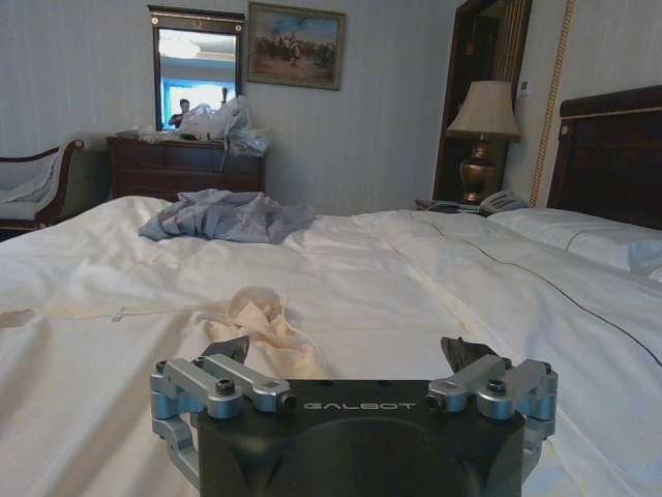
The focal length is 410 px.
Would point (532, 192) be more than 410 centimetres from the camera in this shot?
no

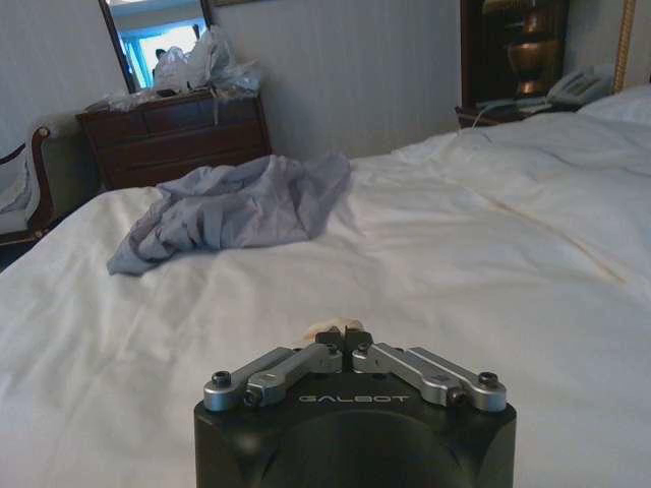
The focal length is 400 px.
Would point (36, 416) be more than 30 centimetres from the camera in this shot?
yes

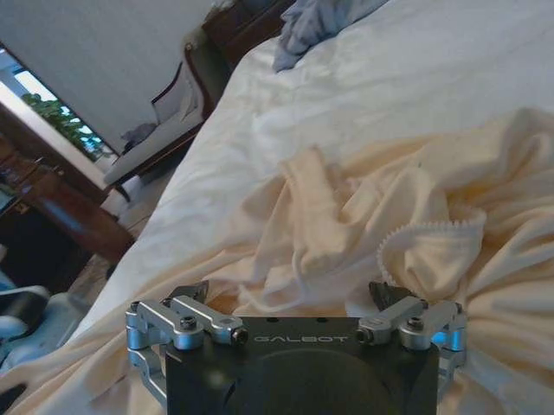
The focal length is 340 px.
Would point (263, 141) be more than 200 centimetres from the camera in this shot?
no

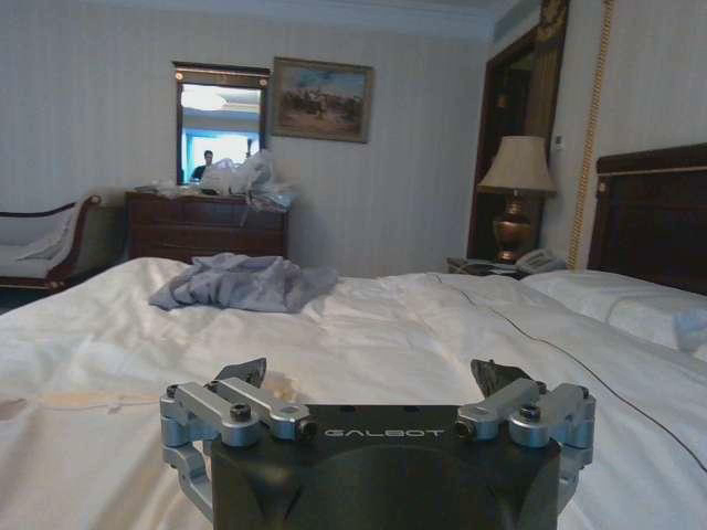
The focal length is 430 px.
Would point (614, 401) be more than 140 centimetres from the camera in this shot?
no

